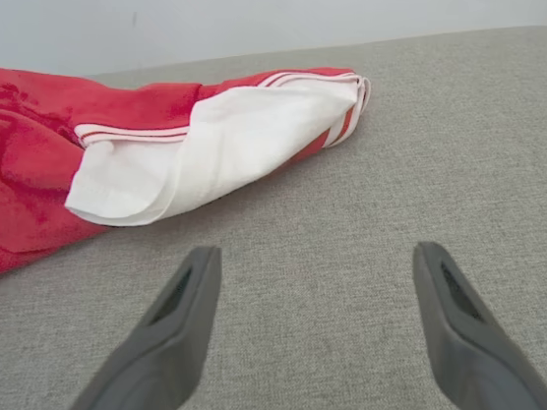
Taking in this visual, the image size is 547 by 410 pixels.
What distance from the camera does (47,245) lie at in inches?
9.67

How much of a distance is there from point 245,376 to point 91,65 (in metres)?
0.583

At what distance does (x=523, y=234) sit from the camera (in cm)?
22.0

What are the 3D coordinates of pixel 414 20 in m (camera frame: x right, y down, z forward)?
(0.186, -0.244, 0.633)

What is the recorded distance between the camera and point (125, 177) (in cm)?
23.0

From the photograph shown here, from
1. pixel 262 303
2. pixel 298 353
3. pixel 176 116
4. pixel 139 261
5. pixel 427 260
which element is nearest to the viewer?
pixel 427 260

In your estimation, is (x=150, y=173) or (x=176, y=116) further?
(x=176, y=116)

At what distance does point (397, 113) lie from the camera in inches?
12.56

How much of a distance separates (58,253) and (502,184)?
0.768 feet

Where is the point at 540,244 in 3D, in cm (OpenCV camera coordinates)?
(12.7, 1.8, 21.4)

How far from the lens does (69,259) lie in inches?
9.84

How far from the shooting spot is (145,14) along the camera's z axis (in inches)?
24.97

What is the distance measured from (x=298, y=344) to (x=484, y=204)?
0.405 ft

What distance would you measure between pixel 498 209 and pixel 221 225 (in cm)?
14.2

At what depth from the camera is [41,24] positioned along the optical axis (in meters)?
0.641

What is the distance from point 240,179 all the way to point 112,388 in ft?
0.570

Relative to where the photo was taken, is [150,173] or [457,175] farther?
[457,175]

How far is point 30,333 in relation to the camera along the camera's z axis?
0.718 ft

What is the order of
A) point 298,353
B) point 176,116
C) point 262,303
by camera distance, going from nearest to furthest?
1. point 298,353
2. point 262,303
3. point 176,116

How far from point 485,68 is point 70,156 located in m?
0.307

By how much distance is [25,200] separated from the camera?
9.45 inches

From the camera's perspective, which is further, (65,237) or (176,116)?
(176,116)

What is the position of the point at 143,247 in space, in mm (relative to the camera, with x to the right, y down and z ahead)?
(-65, 21, 249)
